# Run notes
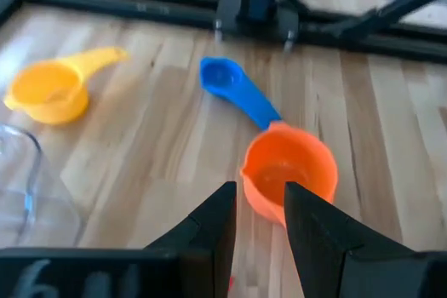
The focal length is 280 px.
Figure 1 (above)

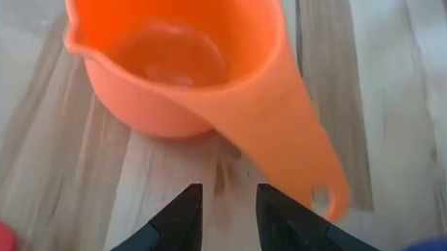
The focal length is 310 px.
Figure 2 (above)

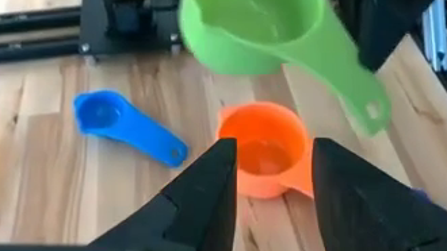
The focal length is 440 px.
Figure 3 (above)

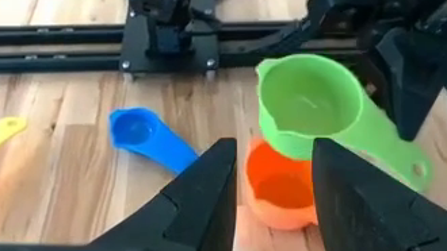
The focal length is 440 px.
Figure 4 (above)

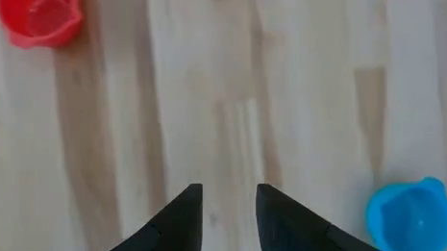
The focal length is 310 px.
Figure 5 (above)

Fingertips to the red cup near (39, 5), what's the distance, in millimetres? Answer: From the end effector fingertips to the red cup near (39, 5) it is 254 mm.
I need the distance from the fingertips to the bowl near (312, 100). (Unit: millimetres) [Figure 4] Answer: The distance from the fingertips to the bowl near (312, 100) is 255 mm.
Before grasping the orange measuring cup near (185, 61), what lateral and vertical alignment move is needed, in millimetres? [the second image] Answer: The alignment correction needed for the orange measuring cup near (185, 61) in the end effector's frame is 21 mm to the left and 40 mm up.
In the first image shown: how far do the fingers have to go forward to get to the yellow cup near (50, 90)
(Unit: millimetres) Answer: Moving straight along its axis, the tool tip reaches the level of the yellow cup near (50, 90) after 233 mm.
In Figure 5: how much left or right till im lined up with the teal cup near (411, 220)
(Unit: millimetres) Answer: Measured sideways from the fingers, the position of the teal cup near (411, 220) is 168 mm to the right.
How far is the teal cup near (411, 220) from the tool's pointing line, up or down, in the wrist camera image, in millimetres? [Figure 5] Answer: Looking through the wrist camera, the vertical separation between the gripper's forward line and the teal cup near (411, 220) is 97 mm down.
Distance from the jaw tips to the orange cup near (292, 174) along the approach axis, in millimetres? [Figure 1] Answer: Along the gripper's pointing direction, the orange cup near (292, 174) lies ahead of the fingertips by 178 mm.
